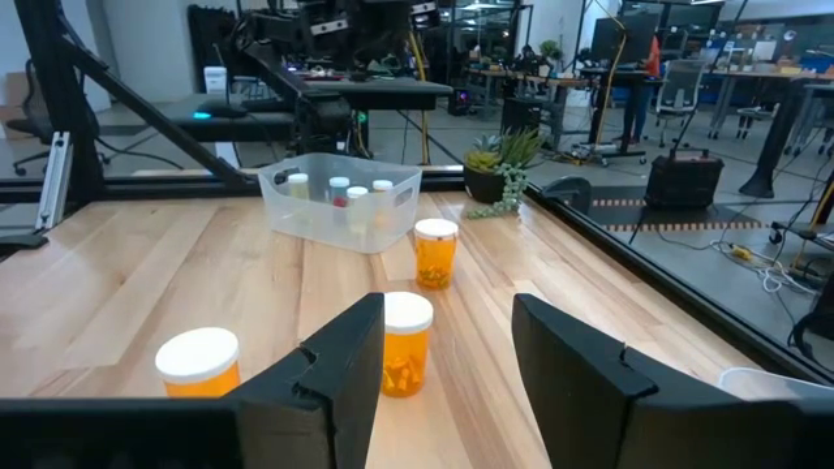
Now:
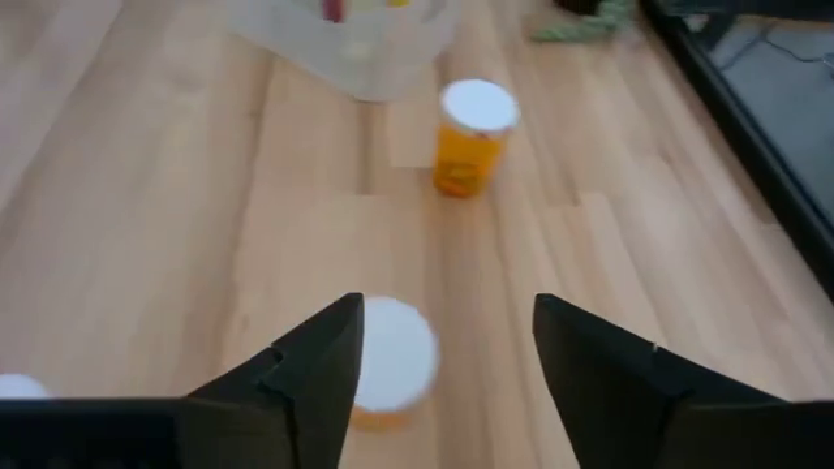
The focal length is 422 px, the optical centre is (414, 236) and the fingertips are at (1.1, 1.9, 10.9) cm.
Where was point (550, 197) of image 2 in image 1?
[494, 284]
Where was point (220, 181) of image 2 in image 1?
[280, 297]
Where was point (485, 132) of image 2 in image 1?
[442, 236]
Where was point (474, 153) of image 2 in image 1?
[439, 254]
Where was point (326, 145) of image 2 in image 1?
[346, 275]
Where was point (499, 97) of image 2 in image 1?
[446, 222]
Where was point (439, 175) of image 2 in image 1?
[420, 278]
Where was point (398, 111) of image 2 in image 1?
[388, 256]
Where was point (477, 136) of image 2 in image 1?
[437, 239]
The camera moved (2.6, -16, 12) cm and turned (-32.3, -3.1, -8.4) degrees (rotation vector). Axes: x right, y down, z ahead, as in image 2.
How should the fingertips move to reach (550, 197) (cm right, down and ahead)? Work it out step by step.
Same point in image 1: (494, 284)
Lens distortion: small
With the camera's turn undone = (494, 284) rotated by (32.3, 3.1, 8.4) degrees = (538, 47)
Disparity in y = 47 − 197 = -150 px
Pixels from centre = 47 − 236 = -189 px
Depth = (focal length × move down − pixels from centre × move ahead) / disparity = (422 × (-16) − (-189) × 12) / (-150) = (-6752 − (-2268)) / (-150) = -4484 / (-150) = 29.9 cm
Right of the camera = (x − centre x) × depth / focal length = (550 − 414) × 29.9 / 422 = 9.6 cm
Down from the camera = (y − centre y) × depth / focal length = (197 − 236) × 29.9 / 422 = -2.8 cm
Offset = (right, down, depth) − fingertips = (9.6, -2.8, 29.9) − (1.1, 1.9, 10.9) = (8.5, -4.7, 19.0) cm
Would closing now pinch that exact spot? no
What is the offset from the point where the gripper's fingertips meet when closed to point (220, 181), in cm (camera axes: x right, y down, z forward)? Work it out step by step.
Same point in image 1: (280, 297)
Lens distortion: small
With the camera's turn undone = (280, 297) rotated by (32.3, 3.1, 8.4) degrees = (304, 28)
Disparity in y = 28 − 181 = -153 px
Pixels from centre = 28 − 236 = -208 px
Depth = (focal length × move down − pixels from centre × move ahead) / disparity = (422 × (-16) − (-208) × 12) / (-153) = (-6752 − (-2496)) / (-153) = -4256 / (-153) = 27.8 cm
Right of the camera = (x − centre x) × depth / focal length = (220 − 414) × 27.8 / 422 = -12.8 cm
Down from the camera = (y − centre y) × depth / focal length = (181 − 236) × 27.8 / 422 = -3.6 cm
Offset = (right, down, depth) − fingertips = (-12.8, -3.6, 27.8) − (1.1, 1.9, 10.9) = (-13.9, -5.5, 16.9) cm
Would closing now pinch that exact spot? no
